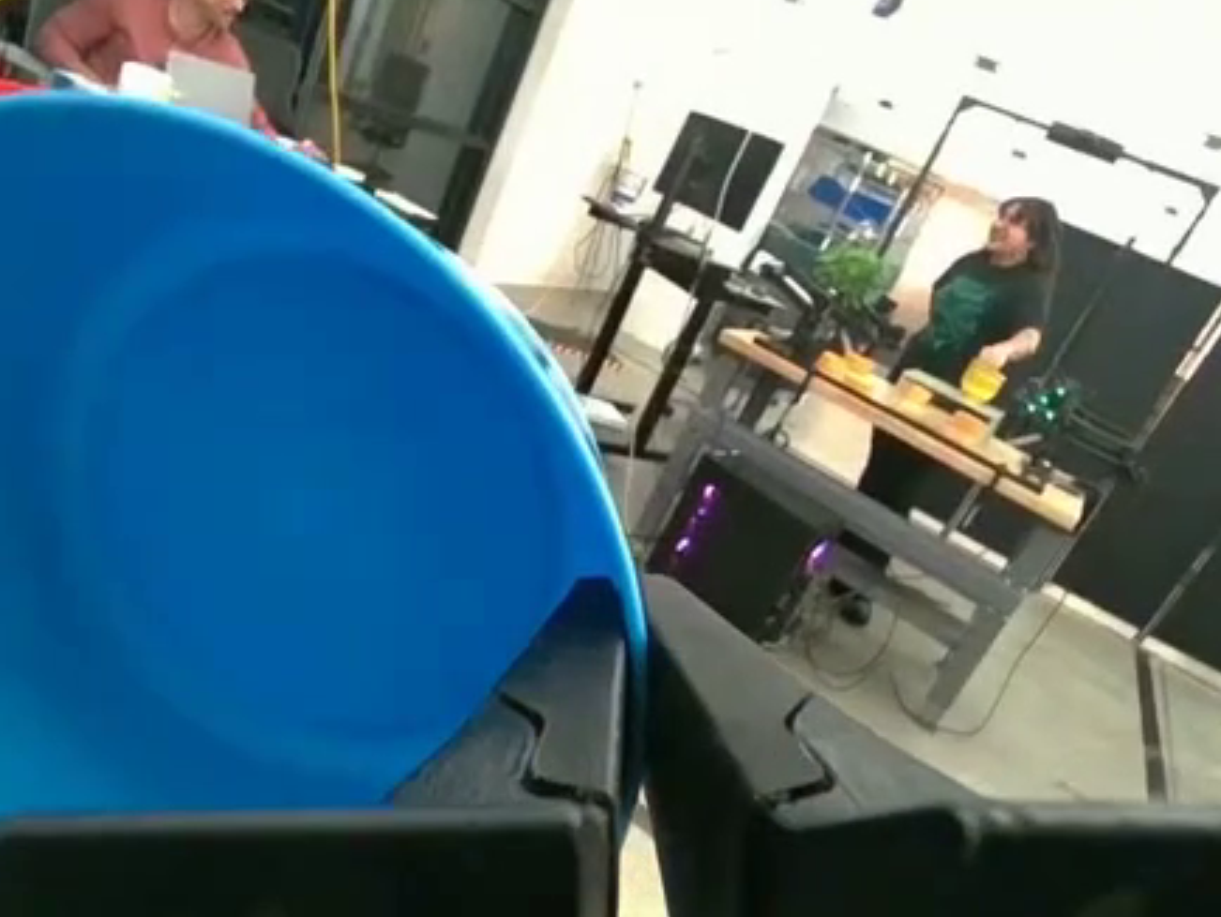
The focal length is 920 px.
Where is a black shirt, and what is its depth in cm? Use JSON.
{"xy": [988, 302], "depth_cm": 341.1}
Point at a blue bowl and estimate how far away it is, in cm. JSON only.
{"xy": [164, 521], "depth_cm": 15.2}
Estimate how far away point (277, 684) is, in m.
0.154
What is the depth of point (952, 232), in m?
4.175
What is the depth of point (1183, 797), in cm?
336.6
